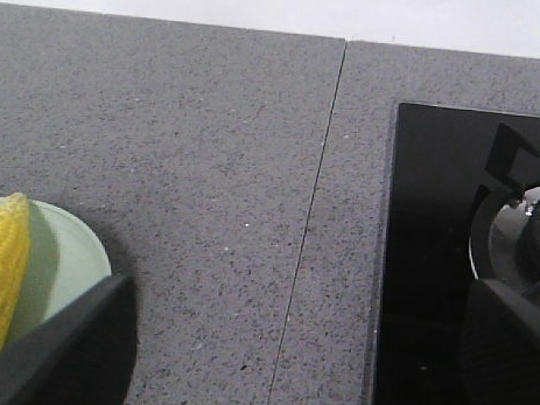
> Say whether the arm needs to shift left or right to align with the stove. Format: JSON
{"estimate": "right"}
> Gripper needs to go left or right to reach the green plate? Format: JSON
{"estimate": "left"}
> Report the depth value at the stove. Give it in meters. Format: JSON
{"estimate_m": 0.092}
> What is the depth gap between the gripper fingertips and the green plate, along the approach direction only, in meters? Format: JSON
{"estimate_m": 0.248}
